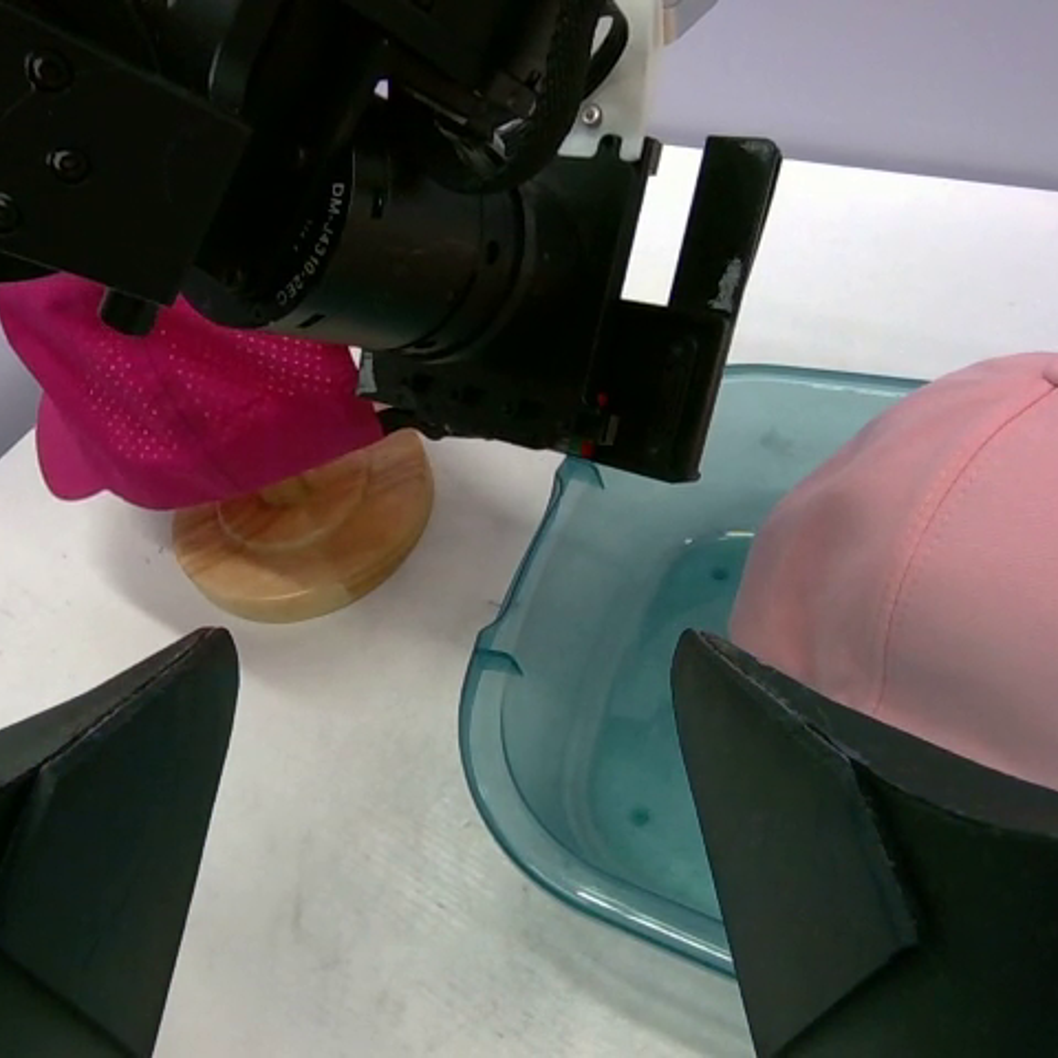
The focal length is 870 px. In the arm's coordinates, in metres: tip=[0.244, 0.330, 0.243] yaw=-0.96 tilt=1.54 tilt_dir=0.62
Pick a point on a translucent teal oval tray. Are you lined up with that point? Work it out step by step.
Translucent teal oval tray: at (574, 765)
Spot straight below the gripper: (575, 895)
Gap right in the image ≈ -0.006 m
Gap up in the image ≈ 0.076 m
Image right, in the arm's axes = (cos(yaw), sin(yaw)) = (cos(-0.96), sin(-0.96)) = (0.574, -0.819)
Image up, in the arm's axes = (-sin(yaw), cos(yaw)) = (0.819, 0.574)
Move = gap right × image right + gap up × image up = -0.006 × (0.574, -0.819) + 0.076 × (0.819, 0.574) = (0.059, 0.049) m
New position = tip + move = (0.244, 0.330) + (0.059, 0.049) = (0.303, 0.379) m
Distance to move = √(0.059² + 0.049²) = 0.077 m
Lined up (within 0.02 m)? 0.077 ≥ 0.02, so no
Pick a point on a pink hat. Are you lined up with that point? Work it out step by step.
Pink hat: at (959, 578)
Spot straight below the gripper: (575, 895)
Gap right in the image ≈ 0.127 m
Gap up in the image ≈ 0.070 m
Image right, in the arm's axes = (cos(yaw), sin(yaw)) = (cos(-0.96), sin(-0.96)) = (0.574, -0.819)
Image up, in the arm's axes = (-sin(yaw), cos(yaw)) = (0.819, 0.574)
Move = gap right × image right + gap up × image up = 0.127 × (0.574, -0.819) + 0.070 × (0.819, 0.574) = (0.130, -0.064) m
New position = tip + move = (0.244, 0.330) + (0.130, -0.064) = (0.374, 0.266) m
Distance to move = √(0.130² + (-0.064)²) = 0.145 m
Lined up (within 0.02 m)? 0.145 ≥ 0.02, so no
